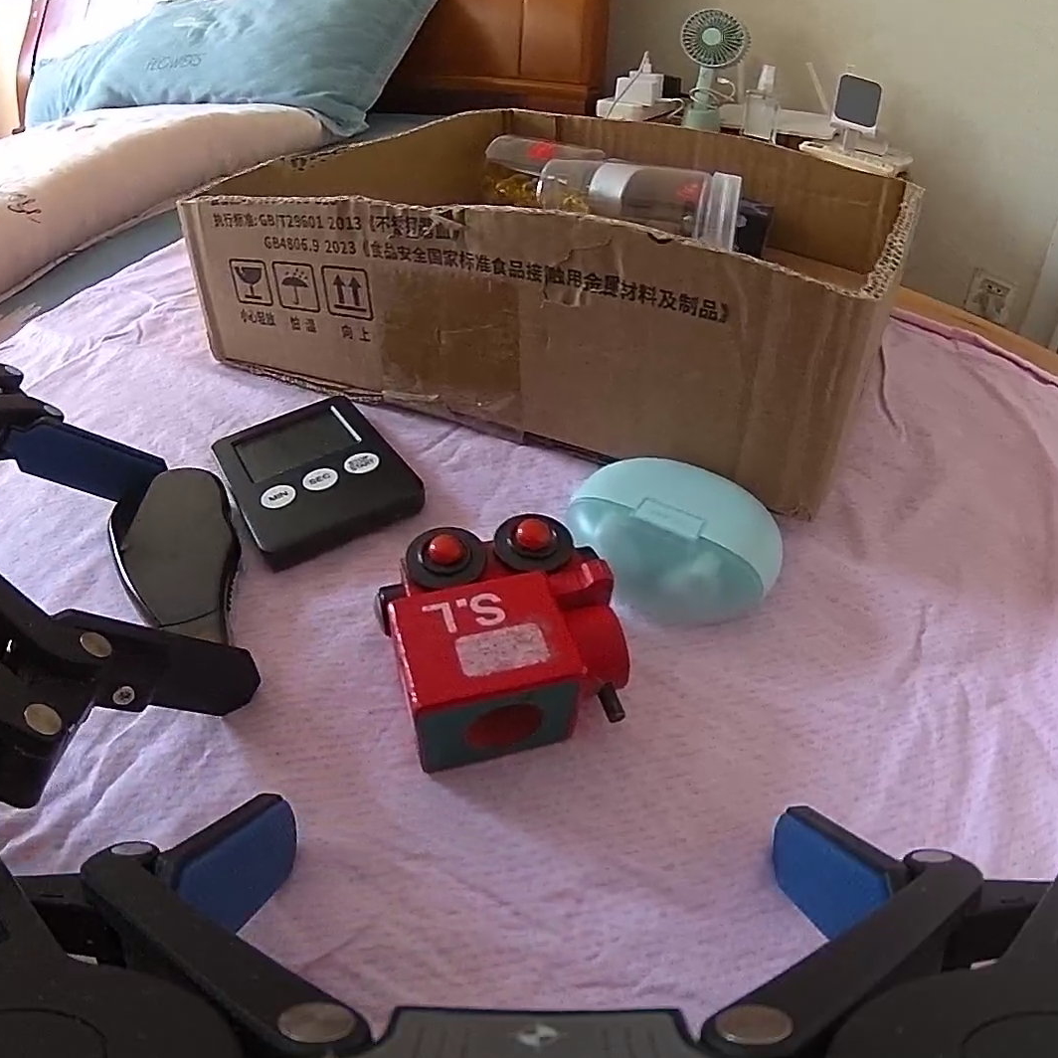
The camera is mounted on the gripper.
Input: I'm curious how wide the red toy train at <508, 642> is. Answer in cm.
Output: 4.8cm
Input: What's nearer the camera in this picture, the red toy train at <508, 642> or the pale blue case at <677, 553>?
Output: the red toy train
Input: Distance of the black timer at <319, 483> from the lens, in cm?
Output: 21.3cm
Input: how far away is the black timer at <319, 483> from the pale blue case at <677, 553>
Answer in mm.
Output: 108mm
